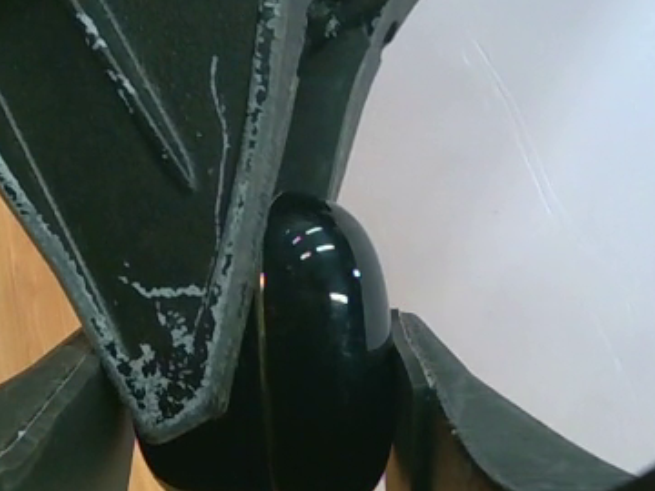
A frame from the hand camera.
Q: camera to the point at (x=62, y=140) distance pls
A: about 11.2 centimeters
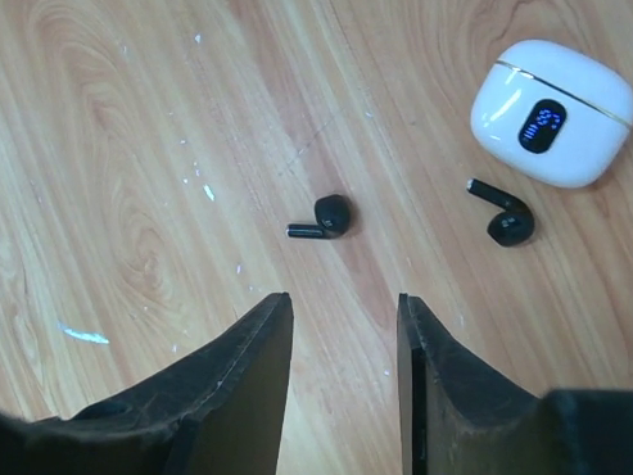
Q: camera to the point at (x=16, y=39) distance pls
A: about 29.4 centimeters
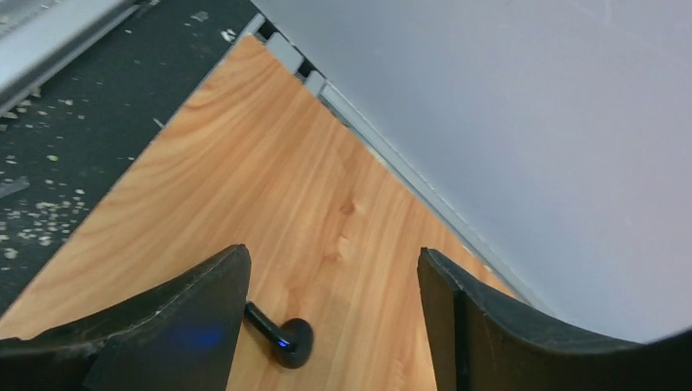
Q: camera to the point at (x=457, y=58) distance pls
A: about 26.0 centimeters
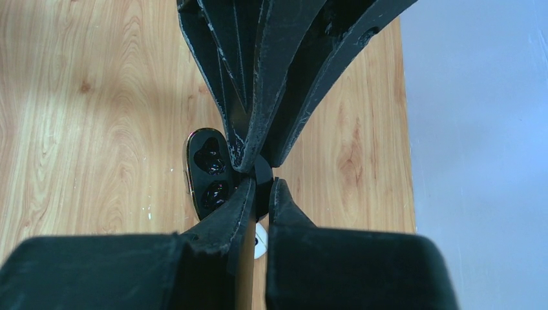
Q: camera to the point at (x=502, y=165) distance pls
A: about 41.9 centimeters
